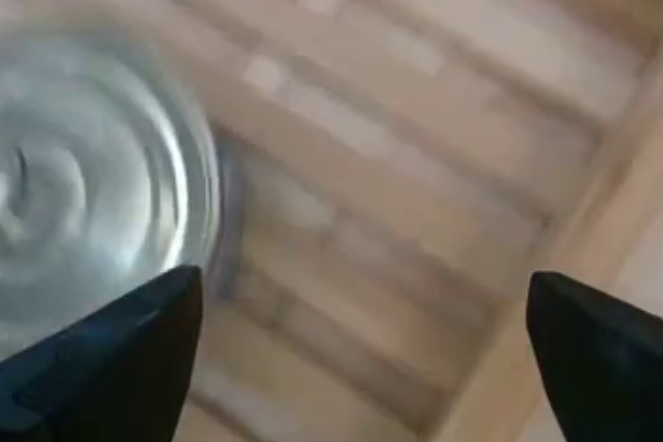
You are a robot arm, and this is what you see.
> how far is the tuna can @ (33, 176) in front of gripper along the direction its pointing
Approximately 4.0 cm.
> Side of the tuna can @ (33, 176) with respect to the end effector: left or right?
Left.
